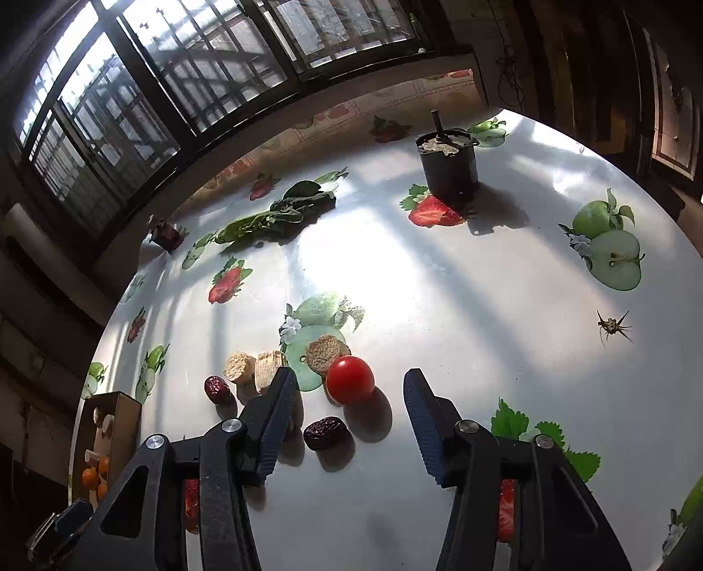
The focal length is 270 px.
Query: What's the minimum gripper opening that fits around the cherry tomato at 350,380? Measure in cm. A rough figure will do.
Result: Around 3 cm.
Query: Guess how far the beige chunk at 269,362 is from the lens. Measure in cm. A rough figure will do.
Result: Around 18 cm.
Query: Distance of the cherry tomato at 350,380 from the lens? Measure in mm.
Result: Around 150 mm.
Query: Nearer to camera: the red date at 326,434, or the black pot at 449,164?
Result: The red date.
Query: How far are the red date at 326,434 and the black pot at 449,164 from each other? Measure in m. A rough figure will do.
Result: Around 0.24 m.
